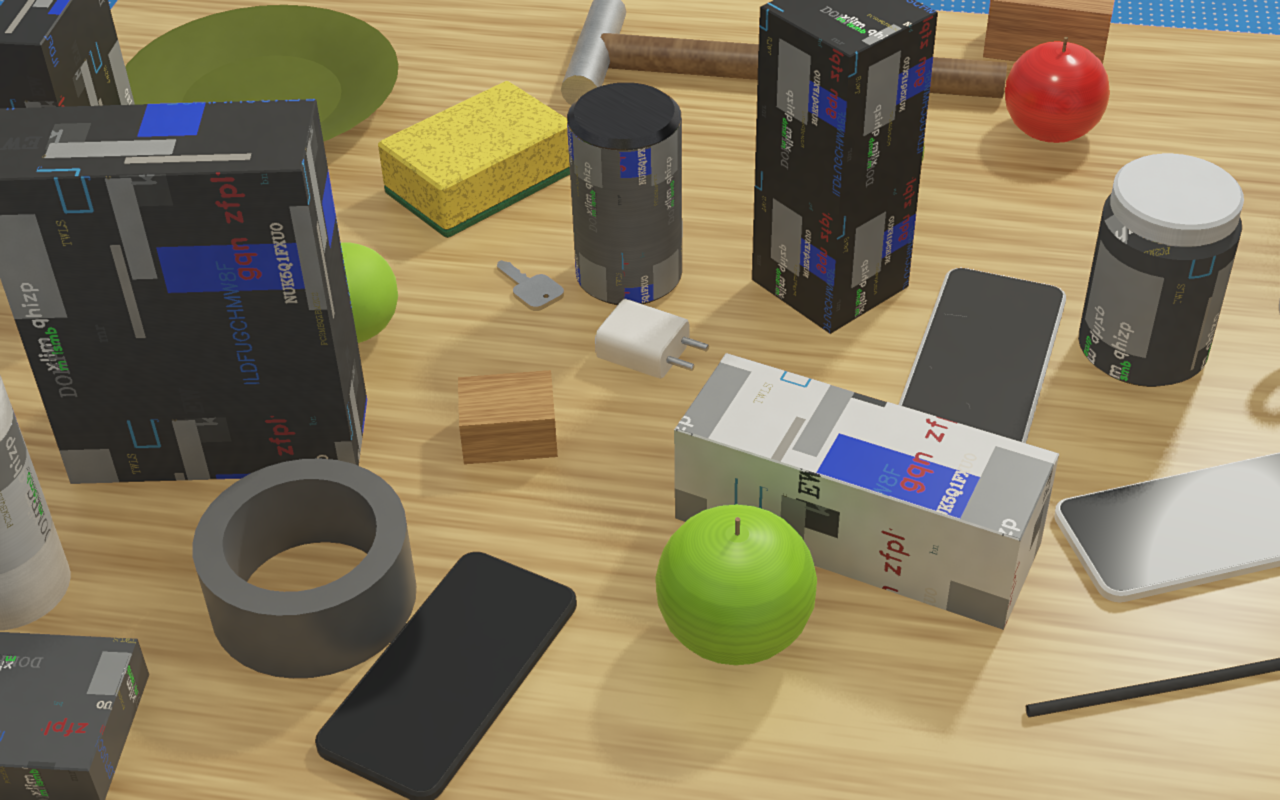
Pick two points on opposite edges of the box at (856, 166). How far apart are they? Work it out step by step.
Physical span ≈ 9.5 cm
Opposite edges: (755, 163), (920, 168)
Span in pixels = √((920 − 755)² + (168 − 163)²) = 165 px
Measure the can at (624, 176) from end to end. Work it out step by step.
Physical span ≈ 12.8 cm
Opposite edges: (624, 82), (624, 298)
Span in pixels = 298 − 82 = 216 px
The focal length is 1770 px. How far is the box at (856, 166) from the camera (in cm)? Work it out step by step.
Distance = focal length × physical span ÷ span in pixels = 1770 × 9.5 ÷ 165 = 101.9 cm
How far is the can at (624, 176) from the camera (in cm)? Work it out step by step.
Distance = focal length × physical span ÷ span in pixels = 1770 × 12.8 ÷ 216 = 104.9 cm
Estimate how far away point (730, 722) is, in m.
0.844
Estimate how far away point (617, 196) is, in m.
1.013
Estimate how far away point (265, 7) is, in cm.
130.0
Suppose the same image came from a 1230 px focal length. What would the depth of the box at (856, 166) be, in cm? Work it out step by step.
Distance = focal length × physical span ÷ span in pixels = 1230 × 9.5 ÷ 165 = 70.8 cm
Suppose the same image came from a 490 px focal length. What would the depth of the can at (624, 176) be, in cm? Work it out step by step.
Distance = focal length × physical span ÷ span in pixels = 490 × 12.8 ÷ 216 = 29.0 cm
